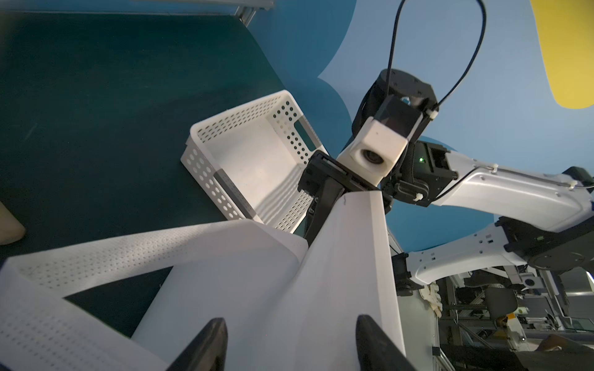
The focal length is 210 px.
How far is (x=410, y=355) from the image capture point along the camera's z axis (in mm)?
640

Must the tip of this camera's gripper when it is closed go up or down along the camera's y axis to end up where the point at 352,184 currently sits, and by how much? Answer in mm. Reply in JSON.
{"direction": "up", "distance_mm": 64}

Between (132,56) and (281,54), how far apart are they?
18.00 inches

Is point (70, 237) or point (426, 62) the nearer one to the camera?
point (70, 237)

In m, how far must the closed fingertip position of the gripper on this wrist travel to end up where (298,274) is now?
0.059

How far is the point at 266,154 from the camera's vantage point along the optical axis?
468 mm

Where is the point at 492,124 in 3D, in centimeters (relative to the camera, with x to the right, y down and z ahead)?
(52.7, -18.2, 55.0)

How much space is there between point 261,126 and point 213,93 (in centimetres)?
11.5

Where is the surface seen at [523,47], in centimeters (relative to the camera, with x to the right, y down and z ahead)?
(50.5, -31.0, 45.8)

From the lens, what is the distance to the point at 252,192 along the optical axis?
0.409 m

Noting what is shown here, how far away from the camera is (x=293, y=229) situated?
0.392 m

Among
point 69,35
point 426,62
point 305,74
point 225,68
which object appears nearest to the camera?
point 69,35

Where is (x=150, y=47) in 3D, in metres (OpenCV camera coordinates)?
(-0.243, -0.238, 0.352)

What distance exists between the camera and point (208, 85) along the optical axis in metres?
0.411

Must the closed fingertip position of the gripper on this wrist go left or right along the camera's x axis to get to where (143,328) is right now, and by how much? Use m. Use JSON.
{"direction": "left", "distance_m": 0.170}

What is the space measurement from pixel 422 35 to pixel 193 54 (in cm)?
53.8

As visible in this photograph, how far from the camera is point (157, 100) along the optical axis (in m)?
0.333

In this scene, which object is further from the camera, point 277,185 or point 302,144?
point 302,144

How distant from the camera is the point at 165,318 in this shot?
0.228m

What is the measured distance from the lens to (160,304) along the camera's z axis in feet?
0.804

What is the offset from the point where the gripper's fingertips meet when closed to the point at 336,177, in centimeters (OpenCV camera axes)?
(4.7, -7.1, 13.0)

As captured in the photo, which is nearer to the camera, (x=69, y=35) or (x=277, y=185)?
(x=69, y=35)

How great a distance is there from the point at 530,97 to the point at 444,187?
47.5cm

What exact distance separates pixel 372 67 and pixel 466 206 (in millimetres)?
460

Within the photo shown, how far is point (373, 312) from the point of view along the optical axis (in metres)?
0.094

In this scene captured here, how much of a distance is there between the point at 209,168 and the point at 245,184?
10.1cm

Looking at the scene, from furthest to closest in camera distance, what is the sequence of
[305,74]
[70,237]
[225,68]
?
[305,74], [225,68], [70,237]
